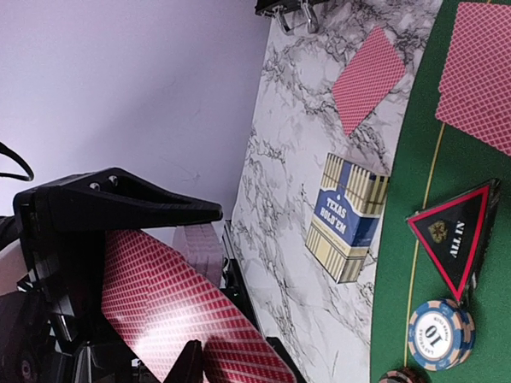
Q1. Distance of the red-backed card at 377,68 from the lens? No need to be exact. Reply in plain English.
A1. Measured from the camera, the red-backed card at 377,68 is 20cm away.

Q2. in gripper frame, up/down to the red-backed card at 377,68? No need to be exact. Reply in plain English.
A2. According to the wrist camera, the red-backed card at 377,68 sits relative to the claw's center line at 10cm up.

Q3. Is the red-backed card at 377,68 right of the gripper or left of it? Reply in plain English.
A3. From the hand's current position, the red-backed card at 377,68 is to the right.

